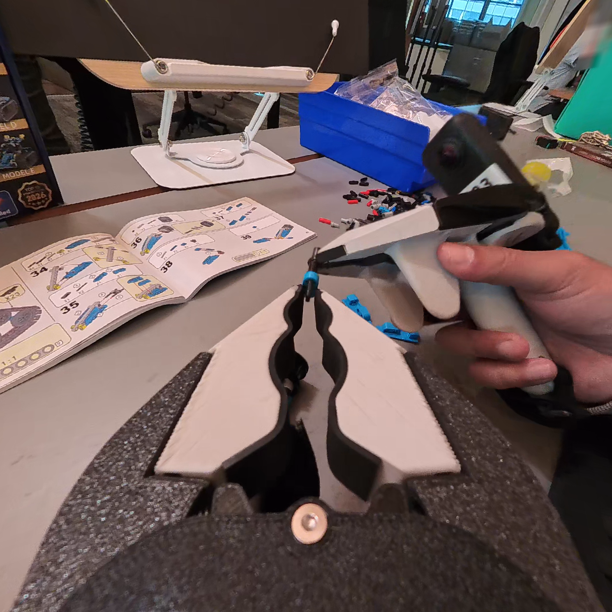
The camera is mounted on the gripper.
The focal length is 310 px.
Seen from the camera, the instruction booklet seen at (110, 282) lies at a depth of 268 mm.
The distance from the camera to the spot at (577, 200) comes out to 621 mm.
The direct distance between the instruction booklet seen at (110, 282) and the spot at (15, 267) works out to 88 mm.
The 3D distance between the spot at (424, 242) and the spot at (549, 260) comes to 66 mm.
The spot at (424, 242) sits 168 mm from the camera.
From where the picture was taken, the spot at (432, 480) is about 60 mm away.
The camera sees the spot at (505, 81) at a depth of 2495 mm.
